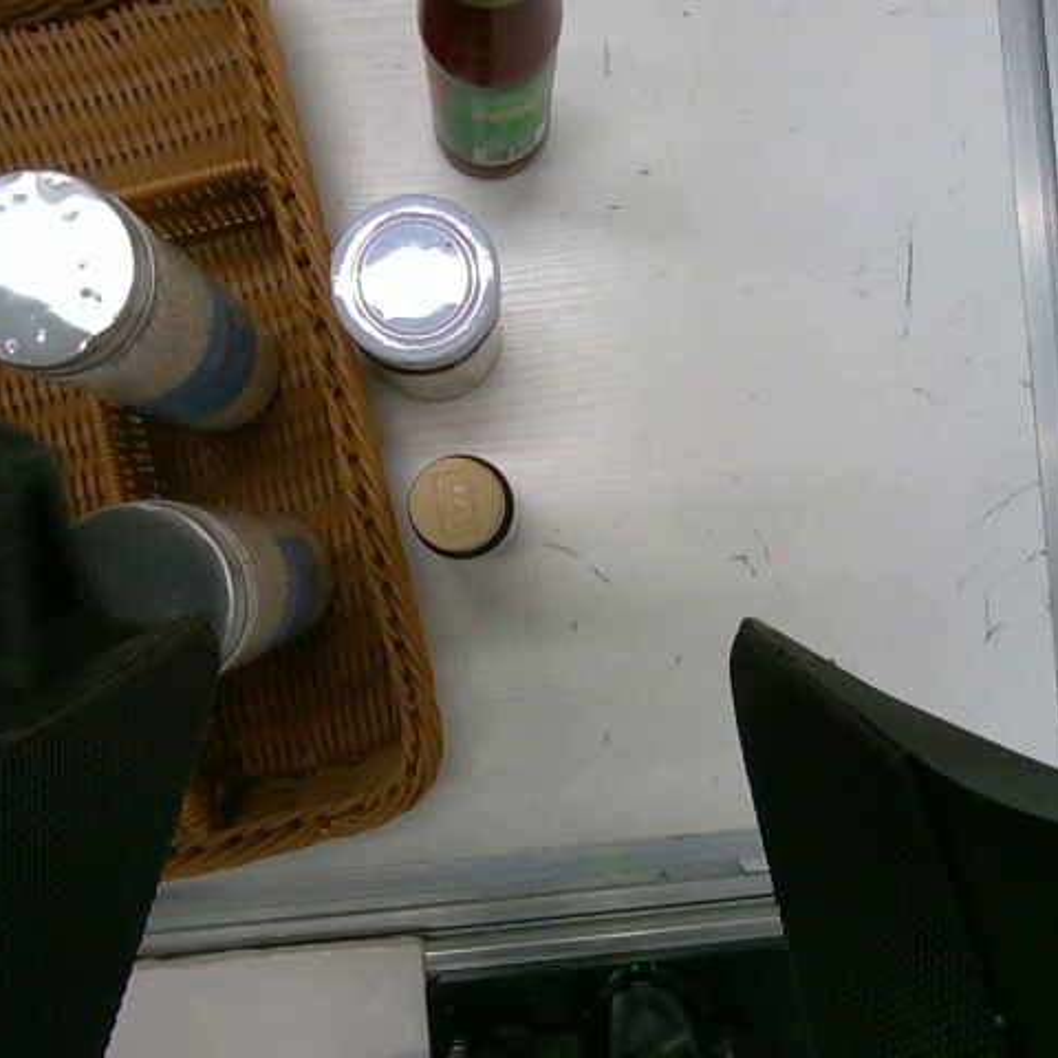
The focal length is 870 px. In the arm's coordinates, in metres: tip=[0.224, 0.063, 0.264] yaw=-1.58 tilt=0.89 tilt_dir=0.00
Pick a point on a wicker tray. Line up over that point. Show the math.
Wicker tray: at (162, 100)
Where the gripper would land: (495, 579)
Gap right in the image ≈ -0.156 m
Gap up in the image ≈ 0.217 m
Image right, in the arm's axes = (cos(yaw), sin(yaw)) = (cos(-1.58), sin(-1.58)) = (-0.009, -1.000)
Image up, in the arm's axes = (-sin(yaw), cos(yaw)) = (1.000, -0.009)
Move = gap right × image right + gap up × image up = -0.156 × (-0.009, -1.000) + 0.217 × (1.000, -0.009) = (0.218, 0.154) m
Goal = tip + move = (0.224, 0.063) + (0.218, 0.154) = (0.442, 0.217) m
Distance to move = √(0.218² + 0.154²) = 0.267 m
Lined up to begin with (within 0.02 m)? 0.267 ≥ 0.02, so no
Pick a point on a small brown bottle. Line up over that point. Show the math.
Small brown bottle: at (490, 49)
Where the gripper would land: (495, 579)
Gap right in the image ≈ -0.003 m
Gap up in the image ≈ 0.187 m
Image right, in the arm's axes = (cos(yaw), sin(yaw)) = (cos(-1.58), sin(-1.58)) = (-0.009, -1.000)
Image up, in the arm's axes = (-sin(yaw), cos(yaw)) = (1.000, -0.009)
Move = gap right × image right + gap up × image up = -0.003 × (-0.009, -1.000) + 0.187 × (1.000, -0.009) = (0.187, 0.001) m
Goal = tip + move = (0.224, 0.063) + (0.187, 0.001) = (0.411, 0.064) m
Distance to move = √(0.187² + 0.001²) = 0.187 m
Lined up to begin with (within 0.02 m)? 0.187 ≥ 0.02, so no
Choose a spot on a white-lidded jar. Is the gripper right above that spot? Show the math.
White-lidded jar: at (415, 274)
Where the gripper would land: (495, 579)
Gap right in the image ≈ -0.029 m
Gap up in the image ≈ 0.112 m
Image right, in the arm's axes = (cos(yaw), sin(yaw)) = (cos(-1.58), sin(-1.58)) = (-0.009, -1.000)
Image up, in the arm's axes = (-sin(yaw), cos(yaw)) = (1.000, -0.009)
Move = gap right × image right + gap up × image up = -0.029 × (-0.009, -1.000) + 0.112 × (1.000, -0.009) = (0.112, 0.028) m
Goal = tip + move = (0.224, 0.063) + (0.112, 0.028) = (0.336, 0.091) m
Distance to move = √(0.112² + 0.028²) = 0.115 m
Lined up (within 0.02 m)? 0.115 ≥ 0.02, so no
